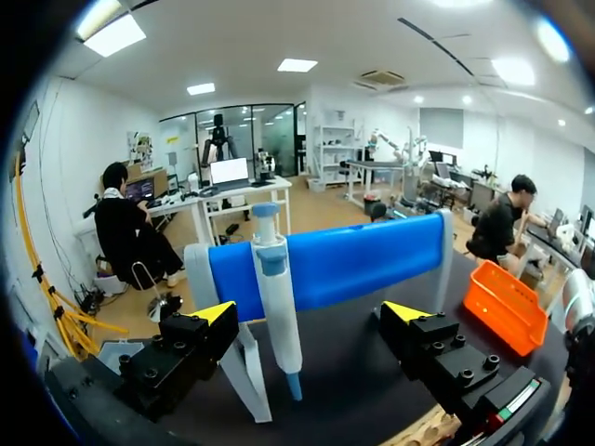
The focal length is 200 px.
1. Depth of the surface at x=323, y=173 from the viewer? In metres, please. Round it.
4.36 metres.
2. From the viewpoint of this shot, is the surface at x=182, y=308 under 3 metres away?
Yep.
